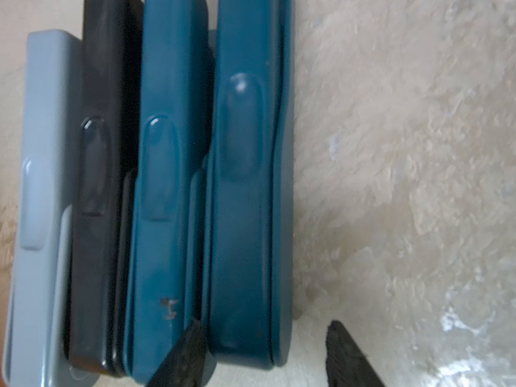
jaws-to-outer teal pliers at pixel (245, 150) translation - Left by 7mm, up by 54mm and forward by 27mm
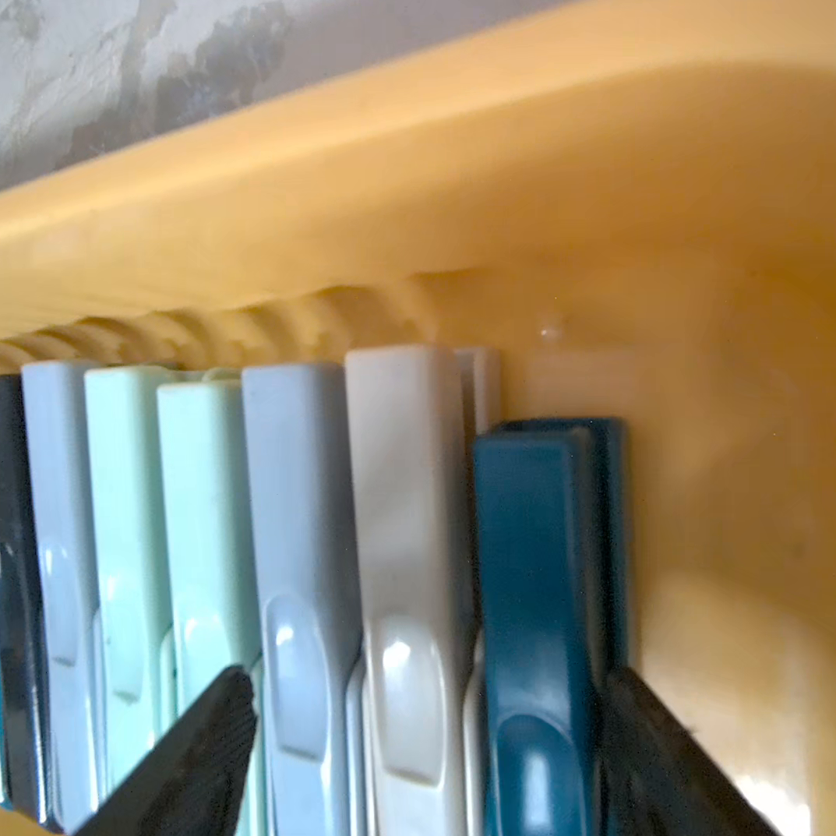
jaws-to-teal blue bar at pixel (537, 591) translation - Right by 18mm, up by 22mm and forward by 4mm
